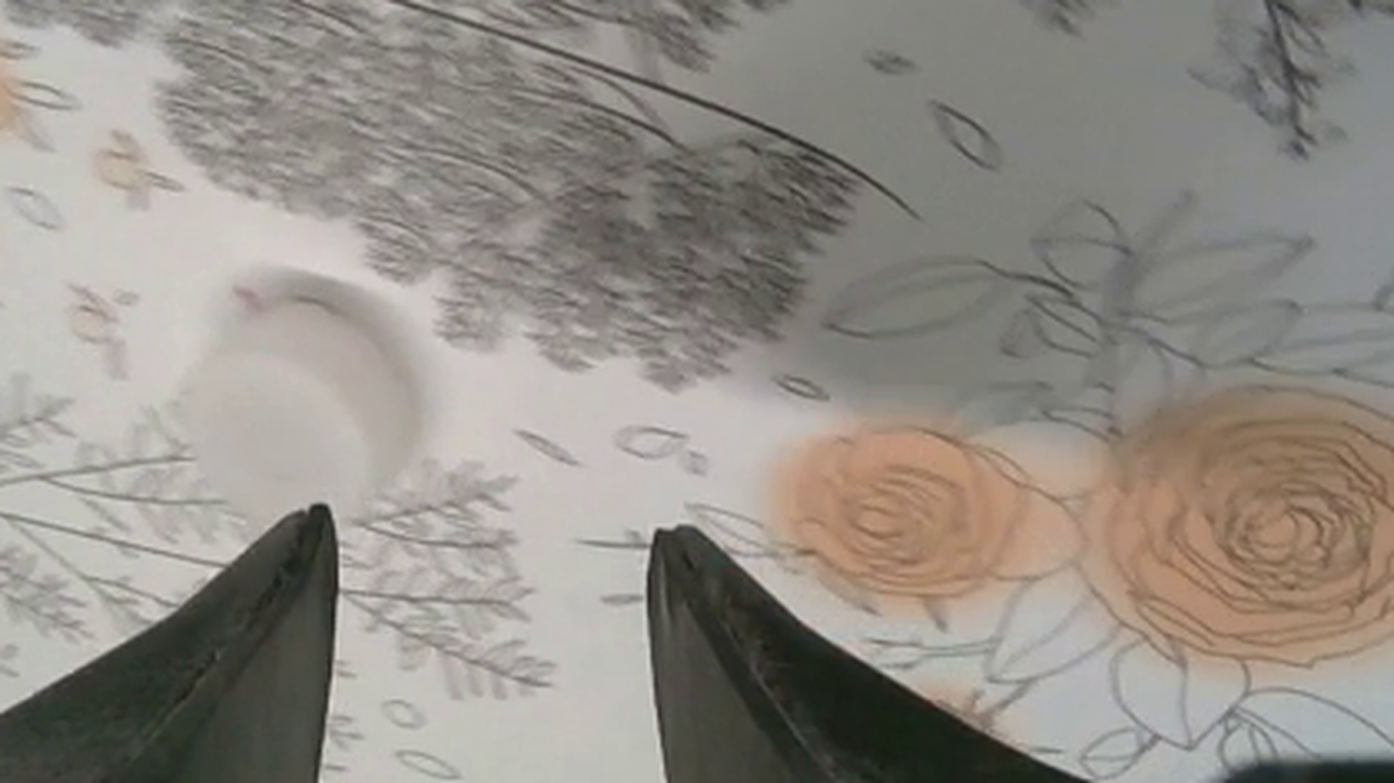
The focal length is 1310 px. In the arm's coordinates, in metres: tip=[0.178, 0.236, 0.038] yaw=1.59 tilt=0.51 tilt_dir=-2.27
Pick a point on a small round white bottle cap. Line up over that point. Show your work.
Small round white bottle cap: pixel (293, 413)
Going straight down, the gripper lands at: (589, 403)
Error right in the image ≈ -0.046 m
Error up in the image ≈ -0.012 m
Image right, in the arm's axes = (cos(yaw), sin(yaw)) = (cos(1.59), sin(1.59)) = (-0.019, 1.000)
Image up, in the arm's axes = (-sin(yaw), cos(yaw)) = (-1.000, -0.019)
Move = error right × image right + error up × image up = -0.046 × (-0.019, 1.000) + (-0.012) × (-1.000, -0.019) = (0.013, -0.046) m
Goal = tip + move = (0.178, 0.236) + (0.013, -0.046) = (0.191, 0.190) m
Distance to move = √(0.013² + (-0.046)²) = 0.048 m
Lined up before the move (within 0.02 m)? 0.048 ≥ 0.02, so no
